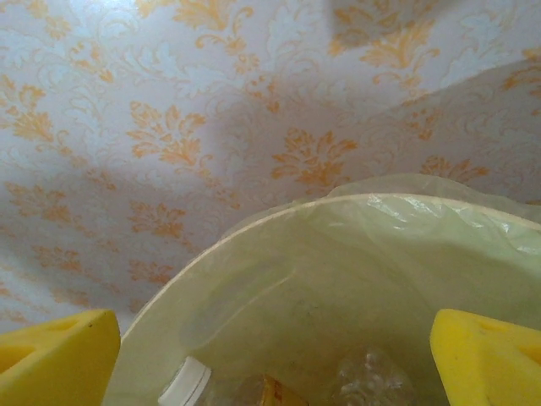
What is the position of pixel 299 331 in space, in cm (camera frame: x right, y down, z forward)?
(2.0, 10.2, 25.5)

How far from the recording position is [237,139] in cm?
21.1

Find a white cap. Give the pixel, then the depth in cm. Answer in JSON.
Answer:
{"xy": [185, 381], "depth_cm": 18.9}

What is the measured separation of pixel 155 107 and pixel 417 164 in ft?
0.56

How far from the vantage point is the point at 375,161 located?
0.22 metres

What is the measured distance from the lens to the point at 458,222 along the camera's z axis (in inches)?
5.31

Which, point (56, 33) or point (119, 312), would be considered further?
point (119, 312)

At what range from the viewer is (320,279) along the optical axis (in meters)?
0.22

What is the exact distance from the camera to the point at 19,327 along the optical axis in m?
0.50

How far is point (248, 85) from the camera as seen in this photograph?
18.2cm

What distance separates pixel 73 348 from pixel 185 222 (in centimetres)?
20.7

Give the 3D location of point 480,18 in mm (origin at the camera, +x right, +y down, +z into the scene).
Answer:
(95, -83, 150)

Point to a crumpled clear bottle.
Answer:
[372,375]

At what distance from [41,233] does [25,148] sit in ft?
0.36

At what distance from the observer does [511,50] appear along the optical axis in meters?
0.16

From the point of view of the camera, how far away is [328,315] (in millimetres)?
247

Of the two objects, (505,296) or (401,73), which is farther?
(401,73)

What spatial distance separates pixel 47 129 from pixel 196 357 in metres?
0.18

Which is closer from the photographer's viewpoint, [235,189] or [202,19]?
[202,19]
